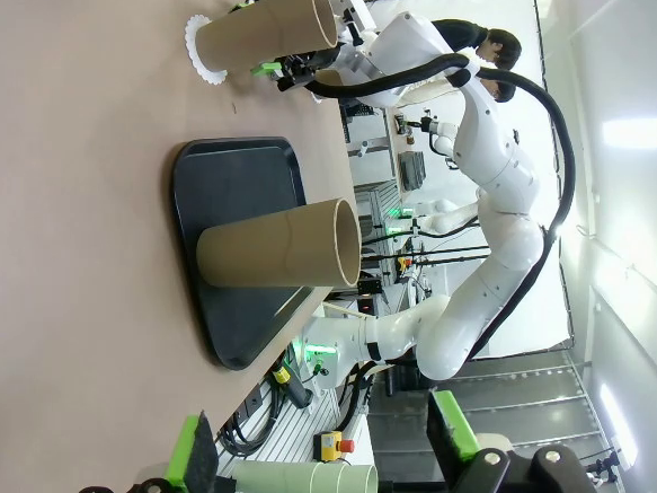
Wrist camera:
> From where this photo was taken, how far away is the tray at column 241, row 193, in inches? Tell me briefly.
The tray at column 241, row 193 sits 20.3in from the camera.
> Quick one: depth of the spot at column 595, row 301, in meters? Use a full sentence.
Measured from the camera, the spot at column 595, row 301 is 3.918m away.
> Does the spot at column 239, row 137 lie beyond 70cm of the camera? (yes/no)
no
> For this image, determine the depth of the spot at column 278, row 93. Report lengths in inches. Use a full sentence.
Looking through the camera, the spot at column 278, row 93 is about 26.4in away.
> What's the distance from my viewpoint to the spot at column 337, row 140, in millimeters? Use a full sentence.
Seen from the camera, the spot at column 337, row 140 lies at a depth of 1024mm.
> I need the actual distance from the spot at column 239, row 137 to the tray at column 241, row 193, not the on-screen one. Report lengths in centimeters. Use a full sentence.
The Euclidean distance from the spot at column 239, row 137 to the tray at column 241, row 193 measures 8.0cm.
